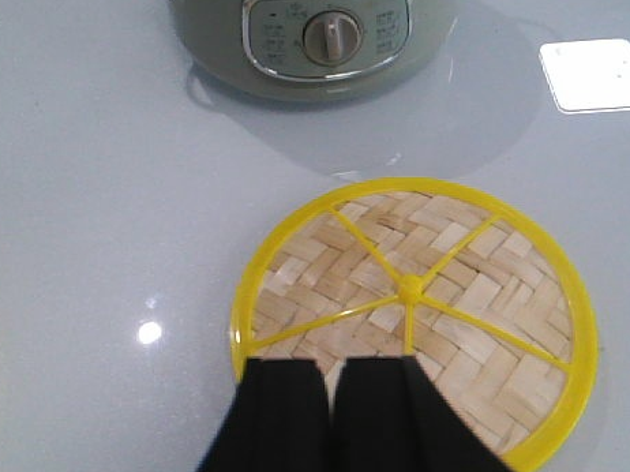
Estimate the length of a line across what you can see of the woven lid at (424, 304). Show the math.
Real size ≈ 21.7 cm
Opposite edges: (260, 247), (595, 365)
Size in the image = √((595 − 260)² + (365 − 247)²) = 355 px
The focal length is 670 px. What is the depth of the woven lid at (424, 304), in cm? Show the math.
Depth = focal length × real size / size in the image = 670 × 21.7 / 355 = 41.0 cm
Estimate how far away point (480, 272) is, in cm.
41.2
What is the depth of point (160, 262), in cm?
46.9
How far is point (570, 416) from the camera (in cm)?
37.3
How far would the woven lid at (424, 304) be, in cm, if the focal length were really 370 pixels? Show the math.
Depth = focal length × real size / size in the image = 370 × 21.7 / 355 = 22.6 cm
